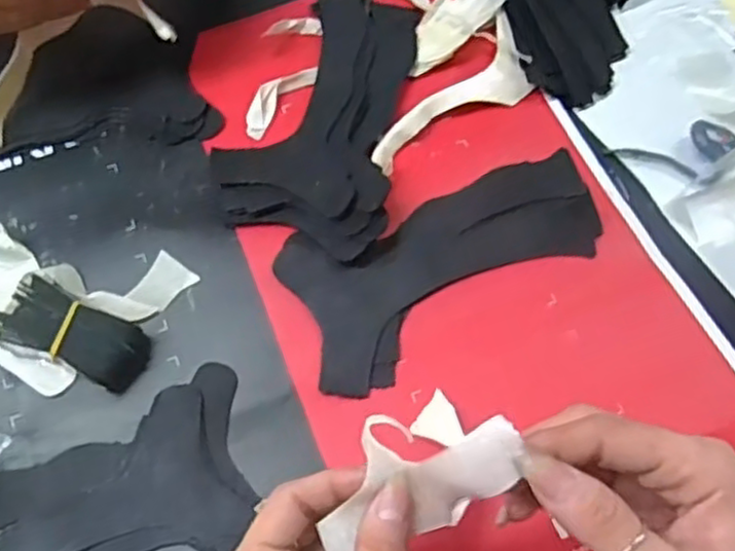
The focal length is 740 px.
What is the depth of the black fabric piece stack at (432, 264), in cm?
44.4
